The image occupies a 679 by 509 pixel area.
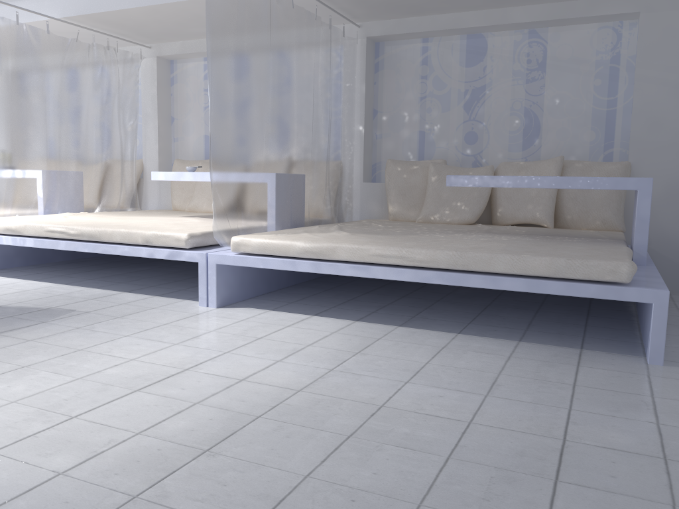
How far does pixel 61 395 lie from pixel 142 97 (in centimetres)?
457

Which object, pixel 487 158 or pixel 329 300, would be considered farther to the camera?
pixel 487 158

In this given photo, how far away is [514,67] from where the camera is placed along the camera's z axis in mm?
4542

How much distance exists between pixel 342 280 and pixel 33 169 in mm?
2644

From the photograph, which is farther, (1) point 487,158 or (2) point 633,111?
(1) point 487,158

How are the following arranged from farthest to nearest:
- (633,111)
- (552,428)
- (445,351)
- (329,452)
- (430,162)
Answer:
(430,162)
(633,111)
(445,351)
(552,428)
(329,452)

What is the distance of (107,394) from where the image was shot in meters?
1.90

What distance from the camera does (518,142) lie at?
458 centimetres

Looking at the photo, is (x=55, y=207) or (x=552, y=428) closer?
(x=552, y=428)

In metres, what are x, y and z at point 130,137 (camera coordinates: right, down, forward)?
(-1.99, -1.12, 5.61)

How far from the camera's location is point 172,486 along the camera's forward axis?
133 centimetres

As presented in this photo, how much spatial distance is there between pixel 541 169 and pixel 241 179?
2188 millimetres

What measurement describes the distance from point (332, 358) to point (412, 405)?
1.82 ft

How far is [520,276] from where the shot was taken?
2.59m

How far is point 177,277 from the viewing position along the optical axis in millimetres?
4203

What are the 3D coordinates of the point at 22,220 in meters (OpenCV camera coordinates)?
(-2.12, -0.23, 3.93)

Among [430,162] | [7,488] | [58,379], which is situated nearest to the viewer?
[7,488]

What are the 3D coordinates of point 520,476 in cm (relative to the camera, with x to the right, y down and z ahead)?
(43, 53, 141)

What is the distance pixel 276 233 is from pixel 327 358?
3.85ft

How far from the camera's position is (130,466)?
1423mm

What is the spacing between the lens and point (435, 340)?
2634mm

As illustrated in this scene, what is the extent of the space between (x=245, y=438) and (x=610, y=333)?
1997mm

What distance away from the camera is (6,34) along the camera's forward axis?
172 inches
